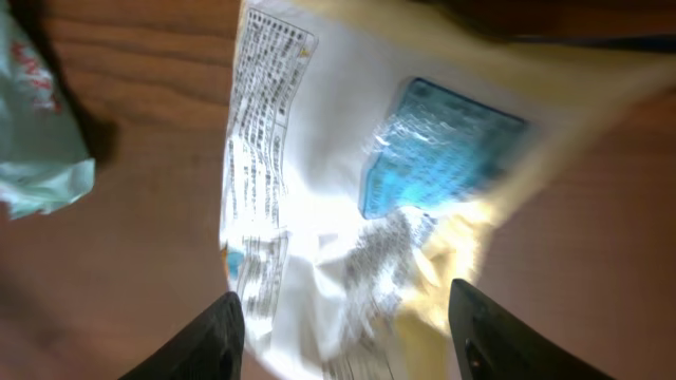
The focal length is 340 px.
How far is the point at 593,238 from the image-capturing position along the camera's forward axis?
0.144 metres

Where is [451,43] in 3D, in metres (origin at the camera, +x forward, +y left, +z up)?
(0.121, -0.042, 0.052)

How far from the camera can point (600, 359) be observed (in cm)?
17.0

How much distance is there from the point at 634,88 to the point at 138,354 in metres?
0.357

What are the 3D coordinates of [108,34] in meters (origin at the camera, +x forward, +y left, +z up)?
(0.158, 0.105, 0.072)

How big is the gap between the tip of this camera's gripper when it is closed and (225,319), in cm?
2.9

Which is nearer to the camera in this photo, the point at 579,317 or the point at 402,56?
the point at 402,56

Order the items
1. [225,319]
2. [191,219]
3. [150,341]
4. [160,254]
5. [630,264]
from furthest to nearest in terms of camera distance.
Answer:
[150,341], [160,254], [191,219], [630,264], [225,319]

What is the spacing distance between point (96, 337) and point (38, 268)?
7.4 centimetres

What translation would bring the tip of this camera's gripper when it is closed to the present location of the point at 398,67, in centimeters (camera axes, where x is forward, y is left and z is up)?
(2.8, -2.3, 7.9)

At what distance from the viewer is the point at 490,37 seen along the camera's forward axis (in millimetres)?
121

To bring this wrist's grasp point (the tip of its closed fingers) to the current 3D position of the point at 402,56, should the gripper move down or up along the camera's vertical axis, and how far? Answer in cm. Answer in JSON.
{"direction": "up", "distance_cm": 8.2}

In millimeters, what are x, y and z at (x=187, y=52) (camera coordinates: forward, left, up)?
(152, 66, 61)

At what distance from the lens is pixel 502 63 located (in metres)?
0.121

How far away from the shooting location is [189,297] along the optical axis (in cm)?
23.1

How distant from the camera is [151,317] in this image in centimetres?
25.2

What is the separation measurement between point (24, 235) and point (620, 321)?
1.215 feet

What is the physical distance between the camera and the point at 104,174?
0.199m

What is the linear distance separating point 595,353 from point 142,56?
26.3 cm

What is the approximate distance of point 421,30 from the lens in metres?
0.122

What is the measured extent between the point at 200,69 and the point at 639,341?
240mm

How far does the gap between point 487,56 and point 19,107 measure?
0.207 meters

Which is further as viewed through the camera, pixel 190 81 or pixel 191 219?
pixel 191 219

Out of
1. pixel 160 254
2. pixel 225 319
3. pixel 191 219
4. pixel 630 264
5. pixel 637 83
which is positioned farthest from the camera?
pixel 160 254

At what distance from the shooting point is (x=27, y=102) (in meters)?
0.163

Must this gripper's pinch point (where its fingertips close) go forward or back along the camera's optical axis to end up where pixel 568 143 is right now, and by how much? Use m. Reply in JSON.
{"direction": "forward", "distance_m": 0.035}

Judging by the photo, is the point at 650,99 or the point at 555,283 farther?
the point at 555,283
